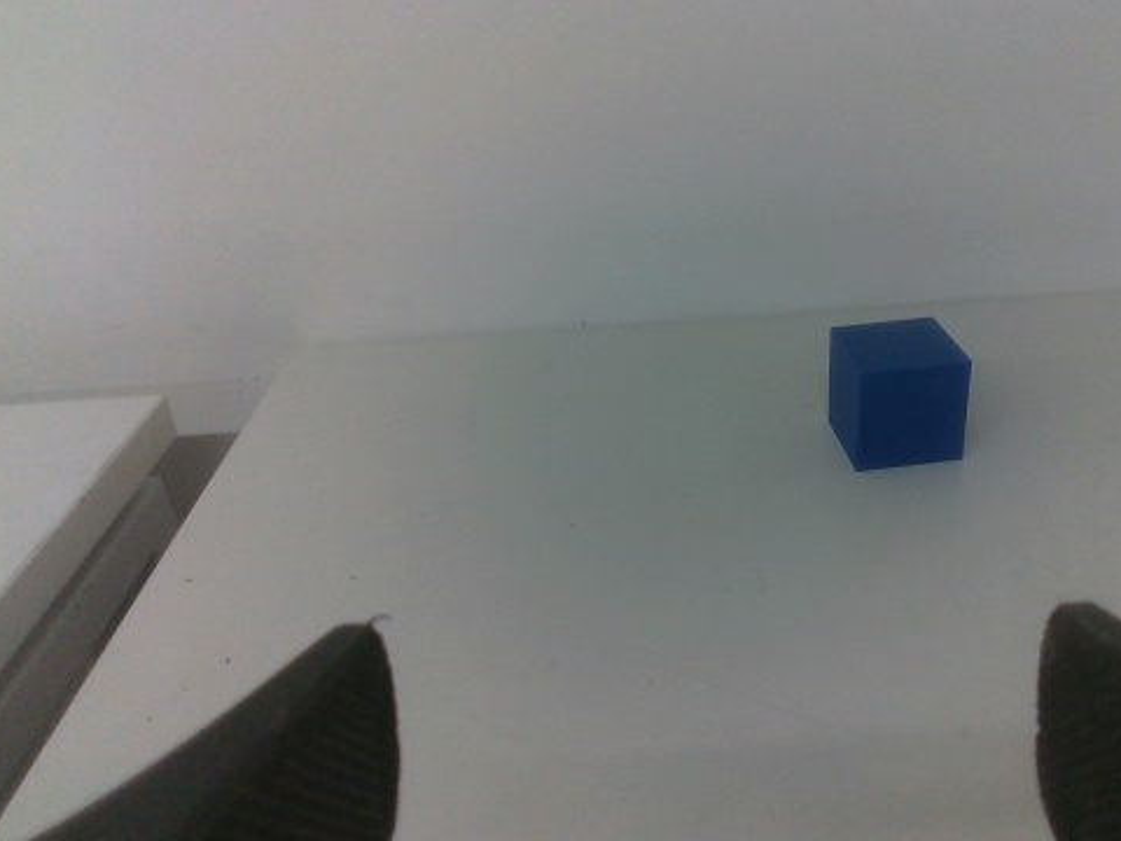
**Question:** The blue cube — how wide is it in reality? Reply in plain English.
**Answer:** Just about 6.3 cm.

